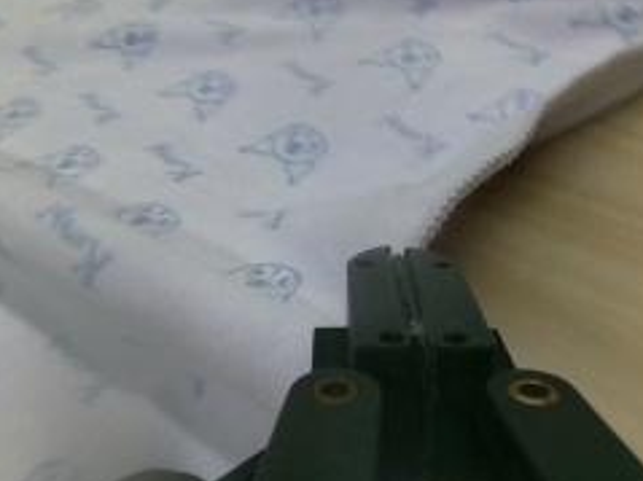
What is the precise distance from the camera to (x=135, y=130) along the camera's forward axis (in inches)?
8.98

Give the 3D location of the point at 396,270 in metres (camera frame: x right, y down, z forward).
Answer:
(0.014, 0.006, 0.109)

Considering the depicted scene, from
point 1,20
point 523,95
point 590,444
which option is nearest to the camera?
point 590,444

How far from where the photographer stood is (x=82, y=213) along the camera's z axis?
0.193 metres

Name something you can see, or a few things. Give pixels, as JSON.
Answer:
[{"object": "zigzag-stitched hem", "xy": [477, 181]}]

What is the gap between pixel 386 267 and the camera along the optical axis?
0.105 metres

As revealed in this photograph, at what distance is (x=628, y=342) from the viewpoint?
14.6 cm

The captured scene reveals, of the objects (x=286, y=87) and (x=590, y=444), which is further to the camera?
(x=286, y=87)

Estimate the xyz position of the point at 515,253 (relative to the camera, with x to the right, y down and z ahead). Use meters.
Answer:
(0.057, 0.004, 0.170)

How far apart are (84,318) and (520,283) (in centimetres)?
13.3

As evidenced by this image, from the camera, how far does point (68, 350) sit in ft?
0.614

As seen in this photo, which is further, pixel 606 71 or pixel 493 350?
pixel 606 71

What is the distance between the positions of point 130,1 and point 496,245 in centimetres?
21.1

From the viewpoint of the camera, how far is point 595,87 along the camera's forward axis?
7.54 inches

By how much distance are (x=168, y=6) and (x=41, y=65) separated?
0.061m

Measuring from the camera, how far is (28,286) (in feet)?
0.646

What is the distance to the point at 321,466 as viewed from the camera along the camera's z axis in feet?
0.195
